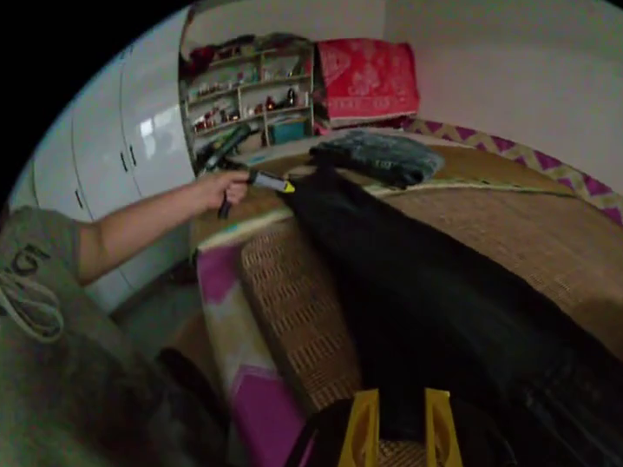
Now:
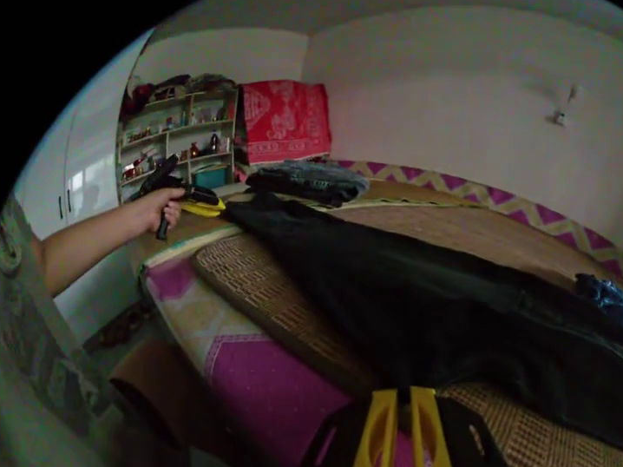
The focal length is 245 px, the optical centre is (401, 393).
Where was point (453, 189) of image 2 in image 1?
[546, 169]
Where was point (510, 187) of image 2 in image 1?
[607, 181]
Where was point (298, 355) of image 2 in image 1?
[303, 404]
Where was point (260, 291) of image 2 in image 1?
[286, 315]
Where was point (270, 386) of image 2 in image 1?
[275, 432]
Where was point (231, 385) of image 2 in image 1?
[247, 422]
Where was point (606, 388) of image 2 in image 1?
out of view
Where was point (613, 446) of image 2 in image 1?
out of view
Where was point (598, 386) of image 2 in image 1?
out of view
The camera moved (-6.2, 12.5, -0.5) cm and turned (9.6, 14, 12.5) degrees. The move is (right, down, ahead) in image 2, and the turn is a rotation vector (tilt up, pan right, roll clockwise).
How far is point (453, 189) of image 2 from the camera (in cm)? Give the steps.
In image 1: (546, 169)
Lens distortion: too large to triangulate
Depth ≈ 151.3 cm
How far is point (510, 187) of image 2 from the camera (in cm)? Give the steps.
In image 1: (607, 181)
Lens distortion: too large to triangulate
Depth ≈ 130.2 cm
